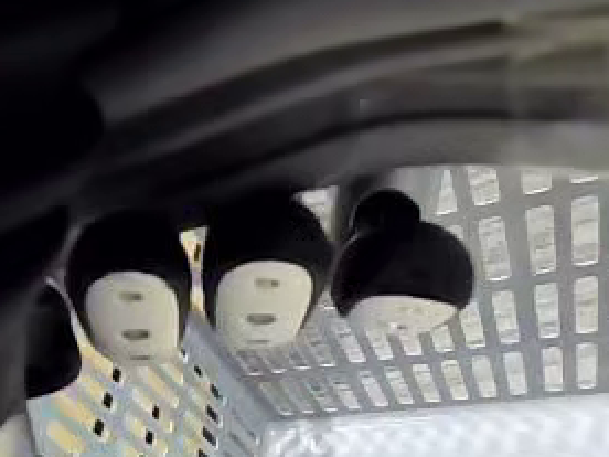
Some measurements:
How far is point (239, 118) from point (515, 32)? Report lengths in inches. My estimate is 1 inch.
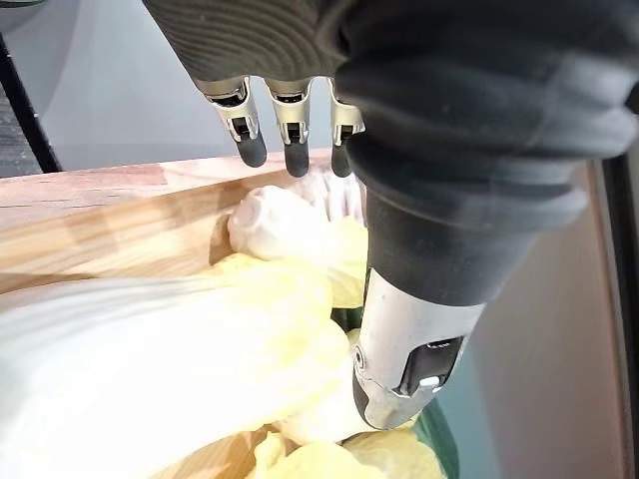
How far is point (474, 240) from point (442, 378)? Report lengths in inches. My estimate is 2 inches.
